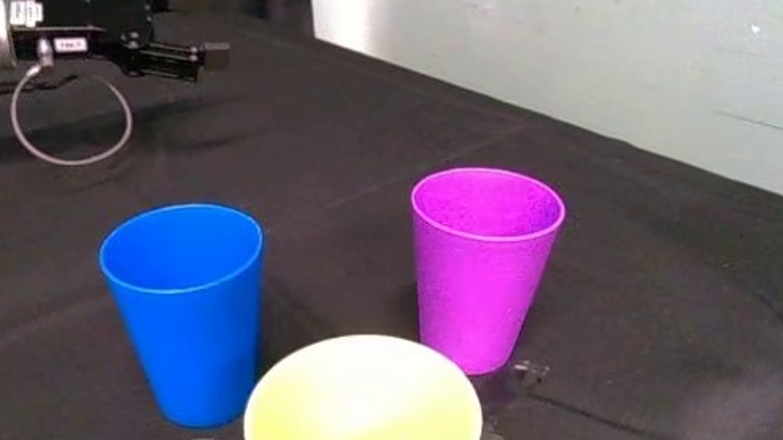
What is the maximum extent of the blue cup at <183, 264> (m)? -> Approx. 0.094 metres
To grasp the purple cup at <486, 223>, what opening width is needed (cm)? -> Approx. 5.3 centimetres
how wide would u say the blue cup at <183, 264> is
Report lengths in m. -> Approx. 0.052 metres
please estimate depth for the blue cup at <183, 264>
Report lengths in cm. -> Approx. 28.3 centimetres
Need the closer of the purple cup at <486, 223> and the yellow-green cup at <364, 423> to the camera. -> The yellow-green cup
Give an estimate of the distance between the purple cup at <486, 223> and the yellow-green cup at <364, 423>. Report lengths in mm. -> Approx. 154 millimetres
